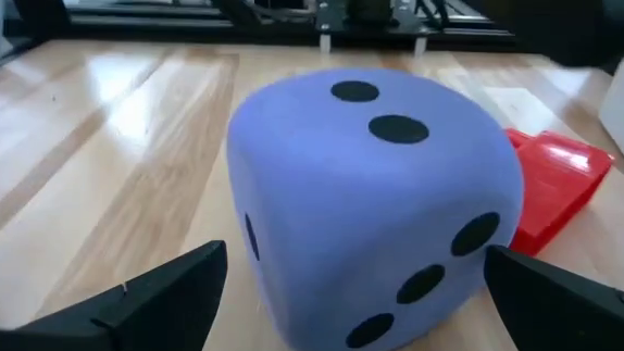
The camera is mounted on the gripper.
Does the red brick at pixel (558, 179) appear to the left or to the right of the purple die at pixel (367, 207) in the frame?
Right.
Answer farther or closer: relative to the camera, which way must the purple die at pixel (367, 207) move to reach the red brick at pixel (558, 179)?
Farther.
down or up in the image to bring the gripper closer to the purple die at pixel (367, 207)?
Up.
